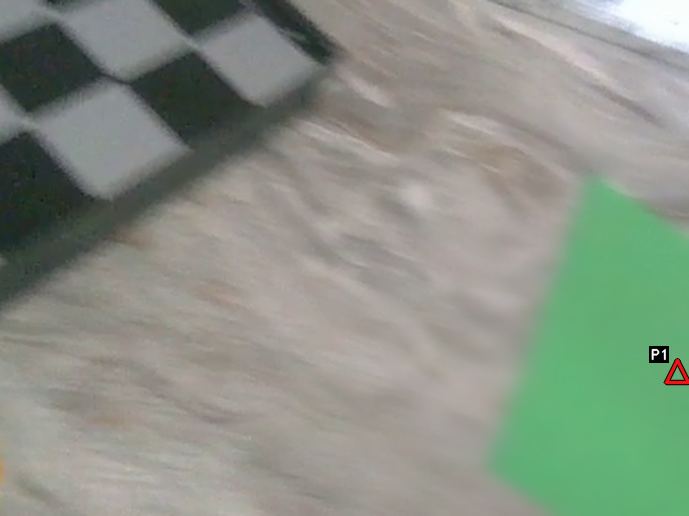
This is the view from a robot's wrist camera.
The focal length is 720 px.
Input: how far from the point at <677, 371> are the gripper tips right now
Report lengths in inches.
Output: 12.4
